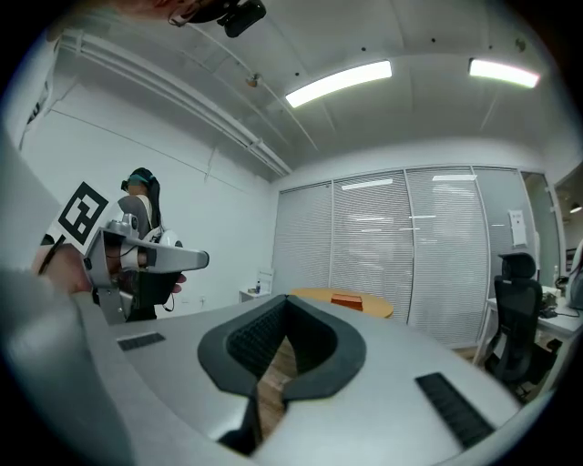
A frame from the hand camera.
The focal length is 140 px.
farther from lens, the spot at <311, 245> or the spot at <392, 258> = The spot at <311, 245>
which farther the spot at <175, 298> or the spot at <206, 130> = The spot at <206, 130>
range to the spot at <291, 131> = 2.57 m
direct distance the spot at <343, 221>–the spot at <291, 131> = 2.21 m
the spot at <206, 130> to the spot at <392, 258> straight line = 3.33 m
